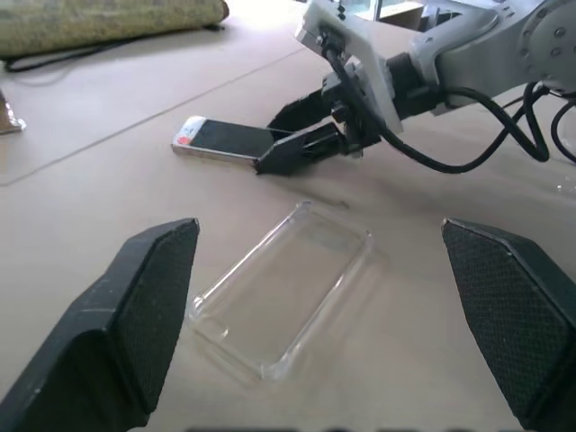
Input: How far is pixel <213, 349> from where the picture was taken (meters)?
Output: Pixel <213, 349> has a depth from the camera of 0.174 m.
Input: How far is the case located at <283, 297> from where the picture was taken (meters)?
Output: The case located at <283, 297> has a depth from the camera of 0.203 m.
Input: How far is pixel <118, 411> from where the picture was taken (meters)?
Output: Pixel <118, 411> has a depth from the camera of 0.063 m.
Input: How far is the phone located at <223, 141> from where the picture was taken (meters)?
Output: The phone located at <223, 141> has a depth from the camera of 0.310 m.
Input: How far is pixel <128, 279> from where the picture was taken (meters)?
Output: Pixel <128, 279> has a depth from the camera of 0.065 m.
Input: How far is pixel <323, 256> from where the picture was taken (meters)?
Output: Pixel <323, 256> has a depth from the camera of 0.230 m.
